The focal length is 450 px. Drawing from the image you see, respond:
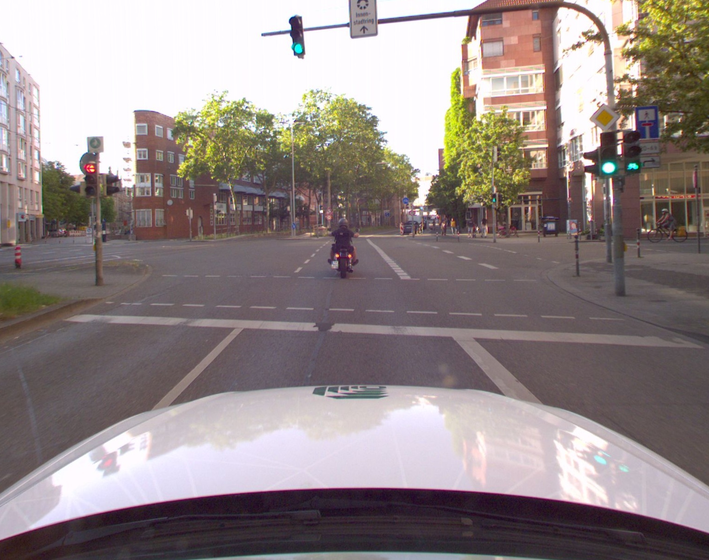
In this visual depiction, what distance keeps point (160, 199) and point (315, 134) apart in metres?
27.7

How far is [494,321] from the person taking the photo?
685 centimetres

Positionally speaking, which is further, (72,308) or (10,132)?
(10,132)

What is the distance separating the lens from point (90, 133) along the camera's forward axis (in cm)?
1071

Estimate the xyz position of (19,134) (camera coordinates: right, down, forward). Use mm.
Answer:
(-37673, -16024, 47721)

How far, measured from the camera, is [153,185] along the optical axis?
196ft

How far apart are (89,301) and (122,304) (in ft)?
2.11

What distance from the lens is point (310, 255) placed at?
63.9 feet

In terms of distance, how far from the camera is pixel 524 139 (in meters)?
36.7

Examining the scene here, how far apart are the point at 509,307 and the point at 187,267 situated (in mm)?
11285

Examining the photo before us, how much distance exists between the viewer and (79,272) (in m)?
14.0

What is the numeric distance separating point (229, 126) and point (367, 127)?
1534cm

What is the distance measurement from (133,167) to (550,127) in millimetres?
51808

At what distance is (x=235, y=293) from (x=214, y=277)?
3.17 m

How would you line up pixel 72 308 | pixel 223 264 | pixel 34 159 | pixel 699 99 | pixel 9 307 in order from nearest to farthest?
pixel 9 307, pixel 72 308, pixel 699 99, pixel 223 264, pixel 34 159

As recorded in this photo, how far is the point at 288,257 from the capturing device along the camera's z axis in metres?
18.8

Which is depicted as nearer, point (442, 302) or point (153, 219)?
point (442, 302)

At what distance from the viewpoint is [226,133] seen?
4809 centimetres

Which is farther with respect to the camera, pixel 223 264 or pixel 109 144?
pixel 223 264

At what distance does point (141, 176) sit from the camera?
62412mm

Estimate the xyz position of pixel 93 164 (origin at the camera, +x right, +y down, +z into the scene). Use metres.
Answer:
(-6.54, -2.83, 10.77)

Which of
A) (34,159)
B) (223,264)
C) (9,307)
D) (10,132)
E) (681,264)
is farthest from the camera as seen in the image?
(34,159)

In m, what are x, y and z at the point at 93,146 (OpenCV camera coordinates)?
(-6.54, -3.28, 10.72)
